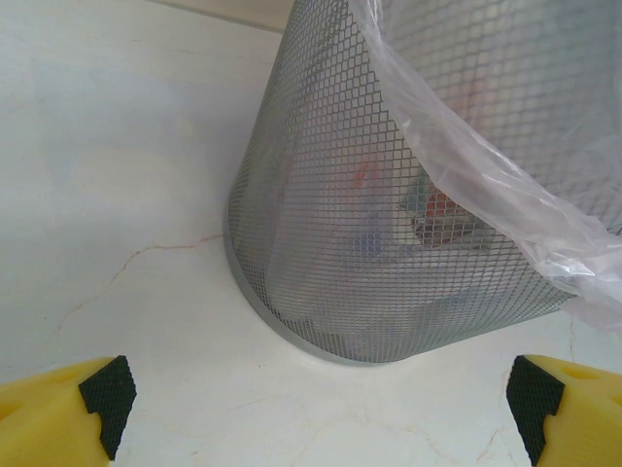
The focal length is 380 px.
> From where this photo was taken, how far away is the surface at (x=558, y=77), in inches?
It's about 3.4 inches away.
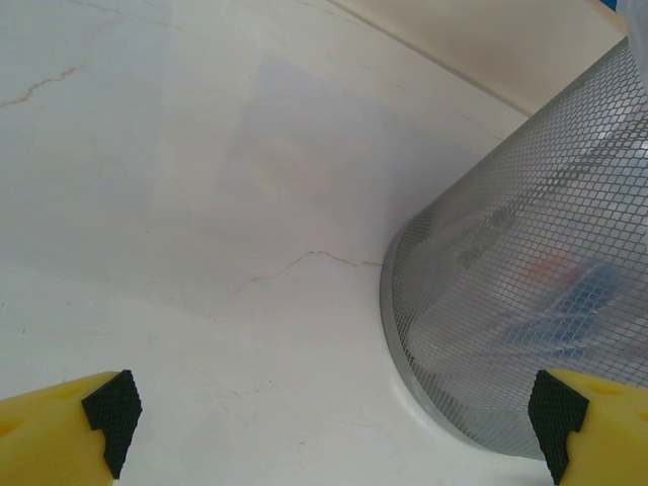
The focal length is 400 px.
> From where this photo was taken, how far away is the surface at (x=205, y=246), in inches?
It's about 10.5 inches away.
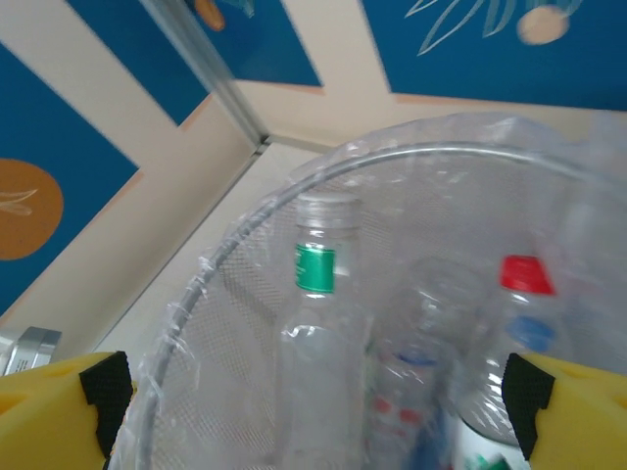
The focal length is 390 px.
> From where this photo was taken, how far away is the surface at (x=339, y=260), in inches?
It's about 9.2 inches away.
